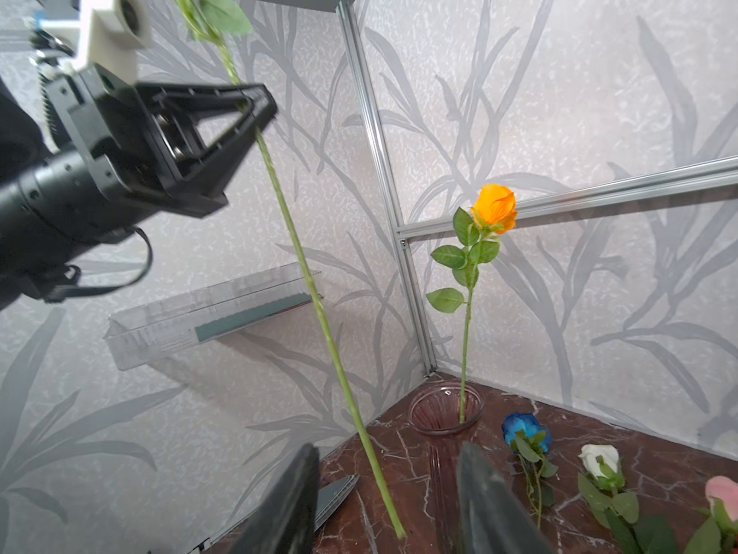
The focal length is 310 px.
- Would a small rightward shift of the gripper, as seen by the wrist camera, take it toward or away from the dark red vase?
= toward
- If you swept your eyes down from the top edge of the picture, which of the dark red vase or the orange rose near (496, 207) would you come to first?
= the orange rose
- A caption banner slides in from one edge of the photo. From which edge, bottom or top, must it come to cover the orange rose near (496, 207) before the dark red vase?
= top
